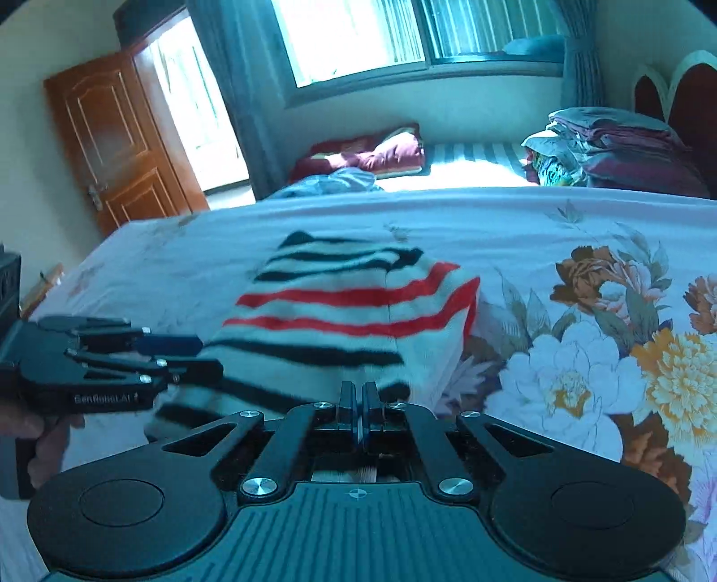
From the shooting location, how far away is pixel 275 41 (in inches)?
57.94

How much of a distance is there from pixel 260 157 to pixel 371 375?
1.98m

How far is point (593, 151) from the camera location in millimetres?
690

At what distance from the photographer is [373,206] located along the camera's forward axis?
19.66 inches

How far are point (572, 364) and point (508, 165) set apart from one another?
4.239 feet

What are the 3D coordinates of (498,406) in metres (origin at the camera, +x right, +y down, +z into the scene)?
(0.102, 0.071, 0.222)

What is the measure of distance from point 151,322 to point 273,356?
0.970ft

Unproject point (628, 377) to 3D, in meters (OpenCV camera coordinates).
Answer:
(0.215, 0.054, 0.199)

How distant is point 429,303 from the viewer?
267mm

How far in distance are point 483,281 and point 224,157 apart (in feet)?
12.92

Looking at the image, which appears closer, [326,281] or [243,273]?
[326,281]

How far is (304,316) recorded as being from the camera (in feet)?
0.91

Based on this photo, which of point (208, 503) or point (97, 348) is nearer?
point (208, 503)

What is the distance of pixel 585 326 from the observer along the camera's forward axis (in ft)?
0.82

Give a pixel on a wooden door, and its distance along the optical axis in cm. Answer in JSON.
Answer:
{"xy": [117, 139], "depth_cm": 169.8}

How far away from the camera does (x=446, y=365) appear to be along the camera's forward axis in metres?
0.24

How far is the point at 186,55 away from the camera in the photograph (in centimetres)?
285.9

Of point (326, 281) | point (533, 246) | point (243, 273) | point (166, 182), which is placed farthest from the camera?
point (166, 182)
